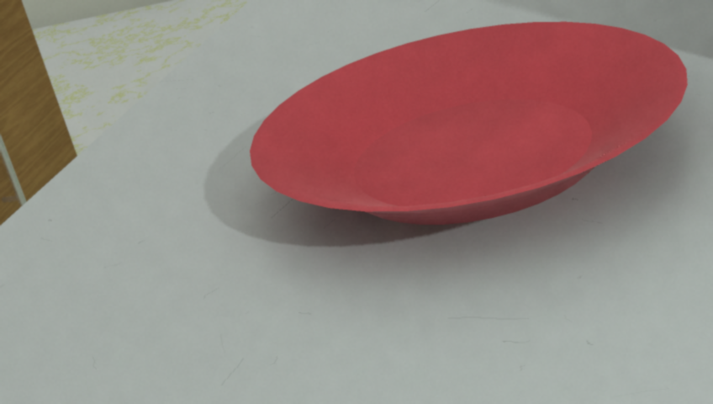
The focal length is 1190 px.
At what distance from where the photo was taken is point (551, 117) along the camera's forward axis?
16.19 inches

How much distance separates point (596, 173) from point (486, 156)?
0.127 ft

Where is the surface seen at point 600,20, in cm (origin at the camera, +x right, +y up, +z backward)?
(10.2, 7.6, -49.6)

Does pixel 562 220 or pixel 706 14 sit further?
pixel 706 14

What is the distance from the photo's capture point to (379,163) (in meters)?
0.408

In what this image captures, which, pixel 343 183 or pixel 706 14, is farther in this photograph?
pixel 706 14

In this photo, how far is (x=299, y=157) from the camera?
40.3cm

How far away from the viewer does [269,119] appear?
0.420 m

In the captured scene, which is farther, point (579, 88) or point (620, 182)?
point (579, 88)

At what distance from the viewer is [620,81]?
1.326 feet

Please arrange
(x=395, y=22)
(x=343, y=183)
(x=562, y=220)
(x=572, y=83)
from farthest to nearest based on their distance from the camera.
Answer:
(x=395, y=22) → (x=572, y=83) → (x=343, y=183) → (x=562, y=220)

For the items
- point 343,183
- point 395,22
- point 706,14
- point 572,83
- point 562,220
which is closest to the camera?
point 562,220

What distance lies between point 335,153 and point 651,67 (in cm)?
11.1

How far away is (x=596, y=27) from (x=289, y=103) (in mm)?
114

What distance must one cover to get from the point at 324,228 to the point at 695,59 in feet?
0.521

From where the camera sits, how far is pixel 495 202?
342mm

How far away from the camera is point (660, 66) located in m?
0.391

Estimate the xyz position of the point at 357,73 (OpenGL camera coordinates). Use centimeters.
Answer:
(0.0, 4.8, -44.8)

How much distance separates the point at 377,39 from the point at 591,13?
0.315ft

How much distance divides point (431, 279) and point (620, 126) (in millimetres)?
87

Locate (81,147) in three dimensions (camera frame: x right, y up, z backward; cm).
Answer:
(-65.1, 12.9, -281.6)

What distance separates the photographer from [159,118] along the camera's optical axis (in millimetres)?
508

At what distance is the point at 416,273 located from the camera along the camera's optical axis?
34.5cm
